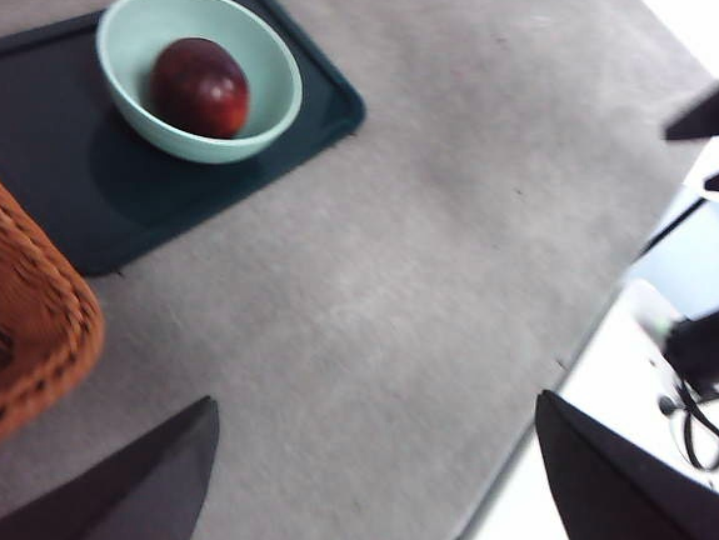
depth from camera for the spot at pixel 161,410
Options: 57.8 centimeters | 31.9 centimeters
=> 31.9 centimeters
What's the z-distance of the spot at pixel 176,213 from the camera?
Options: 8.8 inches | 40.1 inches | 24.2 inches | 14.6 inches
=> 14.6 inches
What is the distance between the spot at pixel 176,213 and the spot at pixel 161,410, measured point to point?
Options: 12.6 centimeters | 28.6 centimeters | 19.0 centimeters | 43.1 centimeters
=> 12.6 centimeters
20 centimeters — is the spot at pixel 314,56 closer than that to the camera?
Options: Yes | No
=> No
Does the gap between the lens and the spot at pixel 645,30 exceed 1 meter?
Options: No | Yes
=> No
